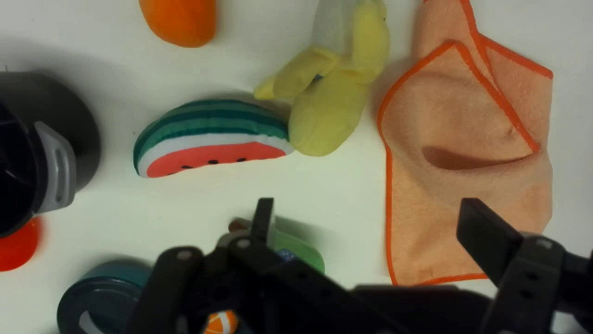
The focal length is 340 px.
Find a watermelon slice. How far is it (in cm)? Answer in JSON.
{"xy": [213, 131], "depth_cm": 25.1}
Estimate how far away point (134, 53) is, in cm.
28.0
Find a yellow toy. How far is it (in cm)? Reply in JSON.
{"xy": [326, 78], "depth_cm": 23.7}
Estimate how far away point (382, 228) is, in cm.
33.0
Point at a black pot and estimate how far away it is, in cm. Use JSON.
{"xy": [50, 142], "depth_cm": 22.3}
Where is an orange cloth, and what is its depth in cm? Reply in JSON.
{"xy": [464, 118], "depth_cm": 26.7}
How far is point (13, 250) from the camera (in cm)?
31.5
